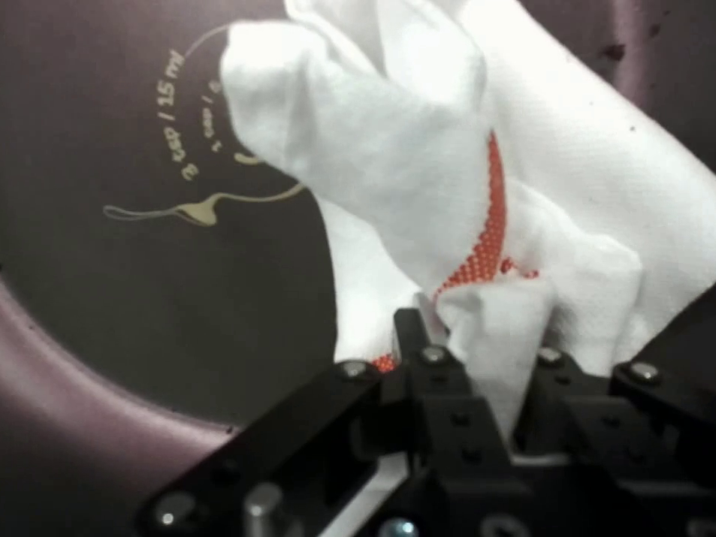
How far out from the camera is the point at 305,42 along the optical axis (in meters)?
0.14

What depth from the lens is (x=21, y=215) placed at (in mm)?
197

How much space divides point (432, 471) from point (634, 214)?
9.4cm

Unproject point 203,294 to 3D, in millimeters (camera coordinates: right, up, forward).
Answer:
(-54, -9, 195)

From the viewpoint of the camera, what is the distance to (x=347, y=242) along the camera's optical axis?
16.7 centimetres

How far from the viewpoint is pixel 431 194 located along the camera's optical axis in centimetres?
14.7

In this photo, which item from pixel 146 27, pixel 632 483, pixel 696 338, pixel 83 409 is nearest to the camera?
pixel 632 483

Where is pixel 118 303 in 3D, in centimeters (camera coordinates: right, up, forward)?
(-8.7, -1.3, 20.0)

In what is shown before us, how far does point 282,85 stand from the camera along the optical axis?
0.14 metres

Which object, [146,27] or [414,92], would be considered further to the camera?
[146,27]

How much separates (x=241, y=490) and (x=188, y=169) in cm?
12.5

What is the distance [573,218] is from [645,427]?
0.228ft

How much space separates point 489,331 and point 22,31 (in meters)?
0.17

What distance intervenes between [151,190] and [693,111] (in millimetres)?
165

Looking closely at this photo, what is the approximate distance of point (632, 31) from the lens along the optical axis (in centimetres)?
15.4

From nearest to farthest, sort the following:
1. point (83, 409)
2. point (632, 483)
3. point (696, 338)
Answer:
point (632, 483) → point (696, 338) → point (83, 409)

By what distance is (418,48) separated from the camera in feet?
0.48

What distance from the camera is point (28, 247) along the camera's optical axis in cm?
20.0

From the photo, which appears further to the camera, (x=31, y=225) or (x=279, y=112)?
(x=31, y=225)

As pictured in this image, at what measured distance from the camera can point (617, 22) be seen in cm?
15.4

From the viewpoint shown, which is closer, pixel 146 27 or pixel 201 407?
pixel 146 27

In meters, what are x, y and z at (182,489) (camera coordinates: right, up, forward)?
(-0.027, -0.035, 0.086)

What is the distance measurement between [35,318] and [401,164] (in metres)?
0.15
